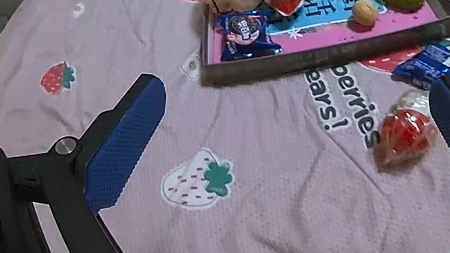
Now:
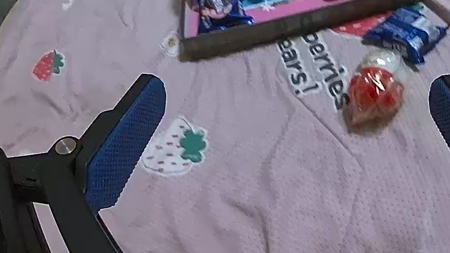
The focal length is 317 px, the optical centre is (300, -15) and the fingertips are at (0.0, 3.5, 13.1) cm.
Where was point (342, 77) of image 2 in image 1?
[373, 114]
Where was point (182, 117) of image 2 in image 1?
[206, 148]
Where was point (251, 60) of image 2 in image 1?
[277, 91]
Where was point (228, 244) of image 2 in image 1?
out of view
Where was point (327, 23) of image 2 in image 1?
[356, 55]
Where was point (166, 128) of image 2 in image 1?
[189, 159]
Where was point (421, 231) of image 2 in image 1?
out of view
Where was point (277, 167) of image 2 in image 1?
[308, 205]
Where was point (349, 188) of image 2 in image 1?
[378, 226]
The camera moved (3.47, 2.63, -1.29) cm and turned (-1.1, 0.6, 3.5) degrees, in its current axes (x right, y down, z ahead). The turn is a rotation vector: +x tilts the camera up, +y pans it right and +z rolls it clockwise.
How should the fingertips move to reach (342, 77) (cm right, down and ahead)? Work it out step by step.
Match in image 1: (373, 114)
Lens distortion: too large to triangulate
Depth ≈ 31.0 cm
Right of the camera ≈ 4.3 cm
Down from the camera ≈ 9.3 cm
Offset = (right, down, depth) − fingertips = (4.3, 9.3, 31.0) − (0.0, 3.5, 13.1) = (4.3, 5.8, 17.9) cm
Between the fingers? no
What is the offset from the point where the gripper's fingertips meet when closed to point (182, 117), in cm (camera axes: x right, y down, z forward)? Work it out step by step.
Match in image 1: (206, 148)
Lens distortion: too large to triangulate
Depth ≈ 28.9 cm
Right of the camera ≈ -12.0 cm
Down from the camera ≈ 13.5 cm
Offset = (right, down, depth) − fingertips = (-12.0, 13.5, 28.9) − (0.0, 3.5, 13.1) = (-12.0, 10.0, 15.8) cm
Between the fingers? no
